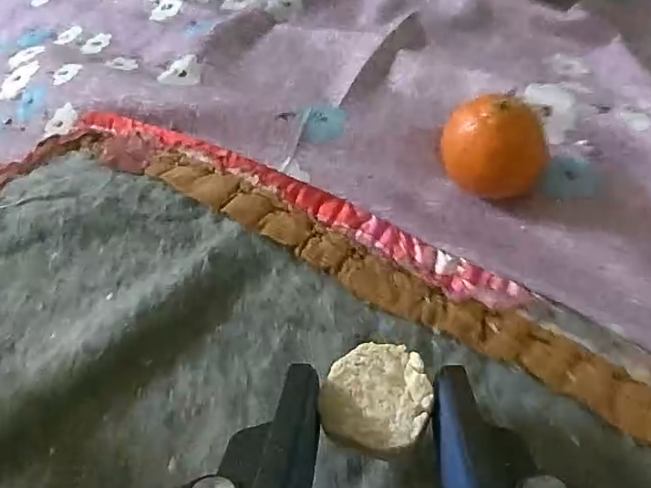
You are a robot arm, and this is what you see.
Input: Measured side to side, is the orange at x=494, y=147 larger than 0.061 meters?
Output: No
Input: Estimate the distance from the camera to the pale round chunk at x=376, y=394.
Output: 0.114 meters
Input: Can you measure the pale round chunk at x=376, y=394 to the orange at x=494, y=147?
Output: 0.089 meters
